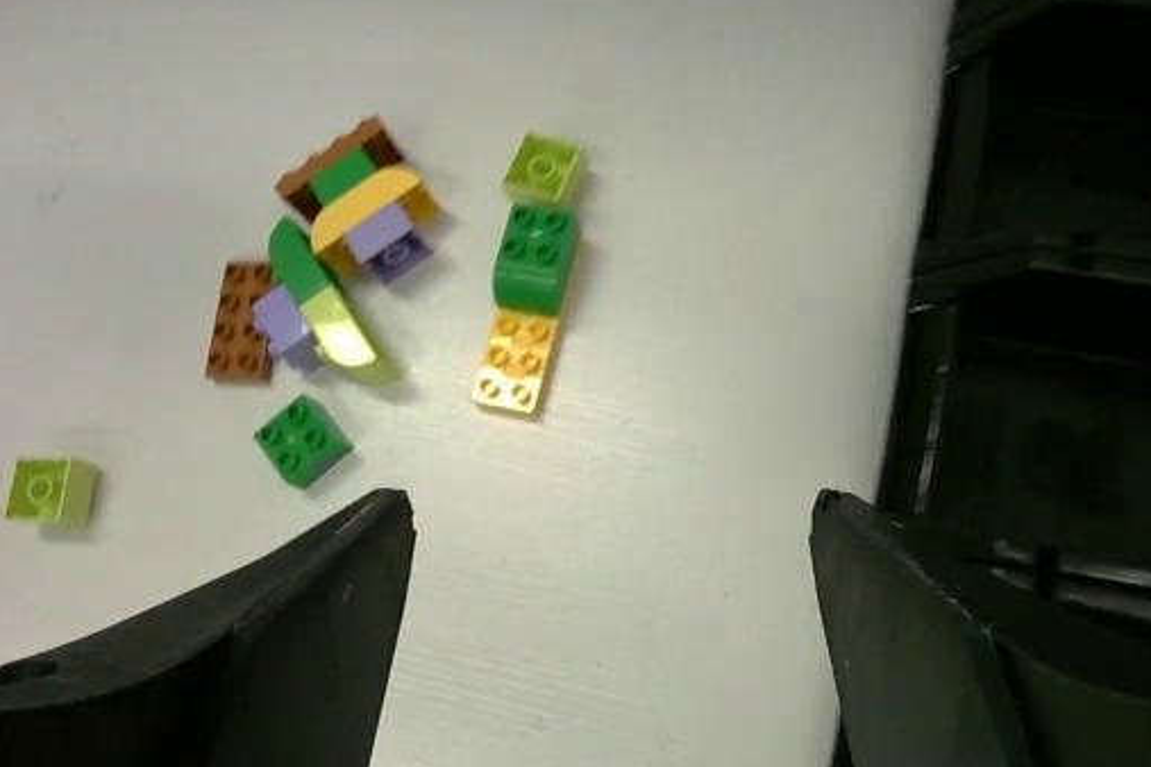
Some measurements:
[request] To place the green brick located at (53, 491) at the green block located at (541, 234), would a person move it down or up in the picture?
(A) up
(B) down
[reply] A
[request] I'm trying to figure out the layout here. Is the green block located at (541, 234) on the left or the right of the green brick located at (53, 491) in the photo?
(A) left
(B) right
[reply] B
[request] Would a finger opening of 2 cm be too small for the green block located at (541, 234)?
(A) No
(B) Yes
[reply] B
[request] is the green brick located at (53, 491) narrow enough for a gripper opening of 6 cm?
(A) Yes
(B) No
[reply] A
